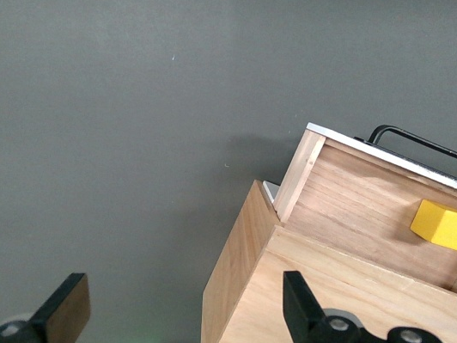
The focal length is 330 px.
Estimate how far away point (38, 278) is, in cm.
66.1
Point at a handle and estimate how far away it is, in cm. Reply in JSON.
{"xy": [375, 136], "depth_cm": 42.9}
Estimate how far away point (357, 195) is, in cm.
47.6
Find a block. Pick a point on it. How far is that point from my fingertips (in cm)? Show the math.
Where the fingertips would meet: at (187, 293), depth: about 16.4 cm
Block: at (439, 223), depth: about 43.9 cm
Forward = object depth - fingertip depth = 43.9 - 16.4 = 27.5 cm
Right of the fingertips: about 31.9 cm
Down from the fingertips: about 1.2 cm
Total distance = sqrt(forward^2 + right^2 + down^2) = sqrt(27.5^2 + 31.9^2 + 1.2^2) = 42.1 cm
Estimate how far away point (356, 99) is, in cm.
56.3
